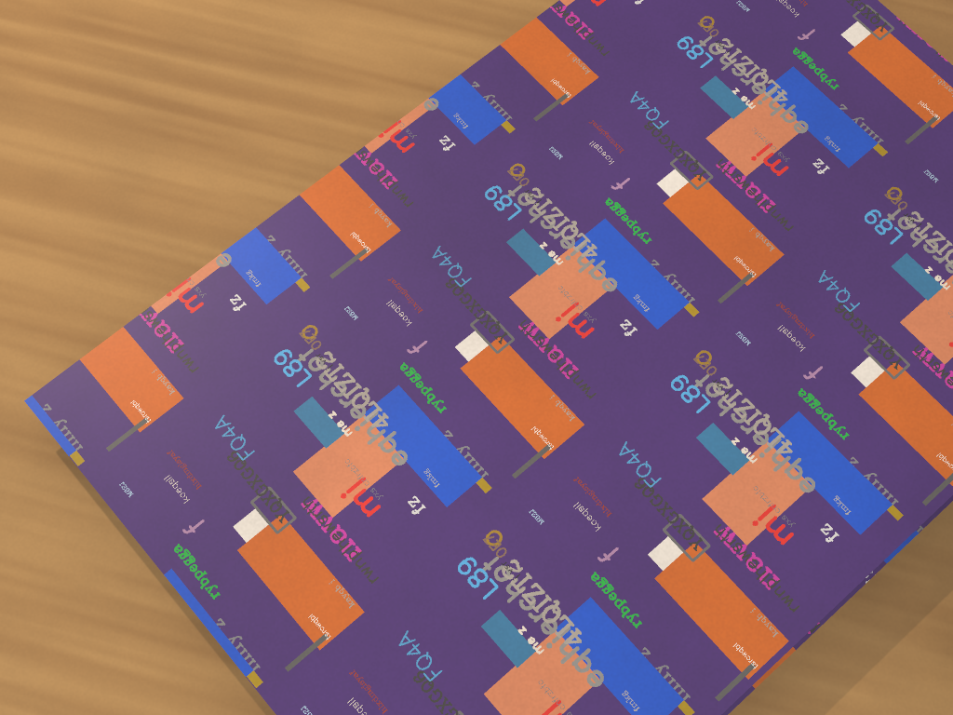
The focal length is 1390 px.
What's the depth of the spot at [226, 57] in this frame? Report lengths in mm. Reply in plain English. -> Around 389 millimeters.
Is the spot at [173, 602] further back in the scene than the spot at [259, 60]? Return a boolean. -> false
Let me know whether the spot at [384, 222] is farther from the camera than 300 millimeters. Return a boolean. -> true
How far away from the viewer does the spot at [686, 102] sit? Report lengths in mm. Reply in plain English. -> 369 millimeters, roughly.
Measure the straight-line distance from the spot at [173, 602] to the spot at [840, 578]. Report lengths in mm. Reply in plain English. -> Close to 158 millimeters.
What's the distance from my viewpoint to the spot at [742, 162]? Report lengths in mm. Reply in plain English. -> I'd estimate 363 millimeters.
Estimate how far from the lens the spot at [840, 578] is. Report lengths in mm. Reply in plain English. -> About 324 millimeters.
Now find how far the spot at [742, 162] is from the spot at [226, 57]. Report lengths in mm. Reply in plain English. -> Approximately 145 millimeters.
